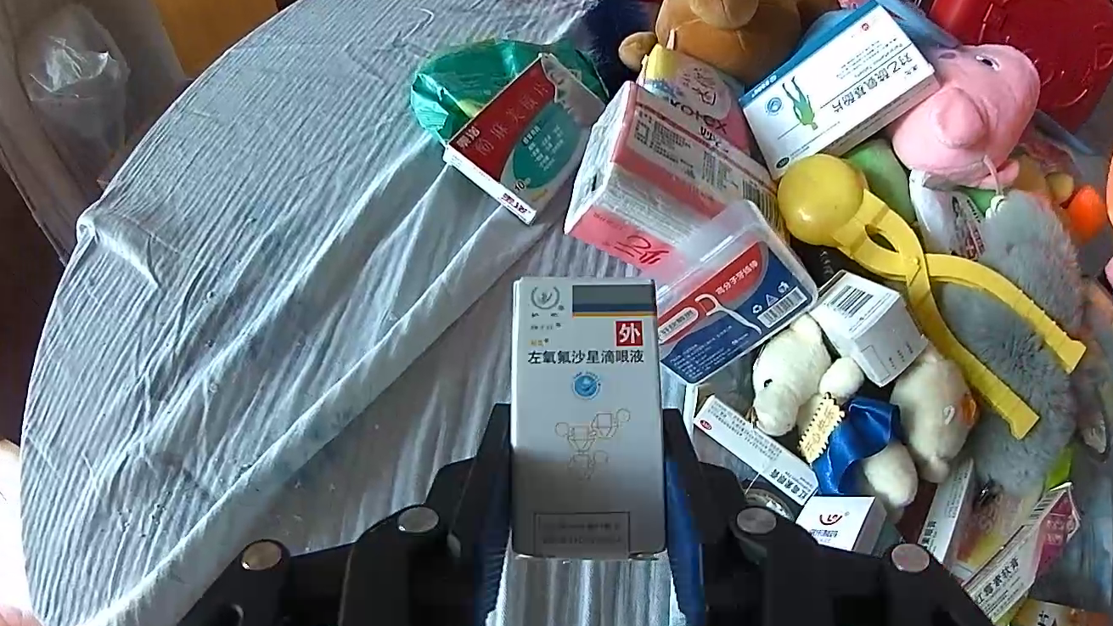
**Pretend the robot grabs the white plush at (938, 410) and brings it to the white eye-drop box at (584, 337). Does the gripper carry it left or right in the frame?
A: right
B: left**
B

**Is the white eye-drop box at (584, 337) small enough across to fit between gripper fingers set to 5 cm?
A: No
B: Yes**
B

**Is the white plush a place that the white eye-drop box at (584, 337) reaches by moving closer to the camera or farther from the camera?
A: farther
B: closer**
A

